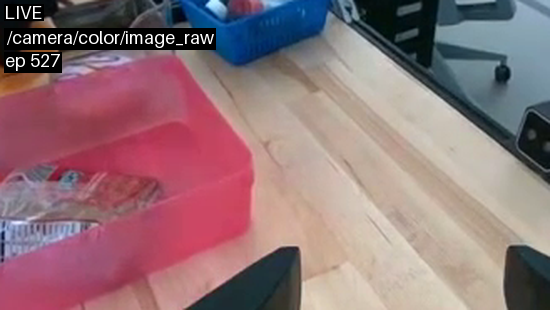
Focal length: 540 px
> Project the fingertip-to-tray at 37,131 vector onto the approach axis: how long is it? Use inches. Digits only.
13.3
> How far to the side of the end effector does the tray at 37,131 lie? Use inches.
left: 11.0
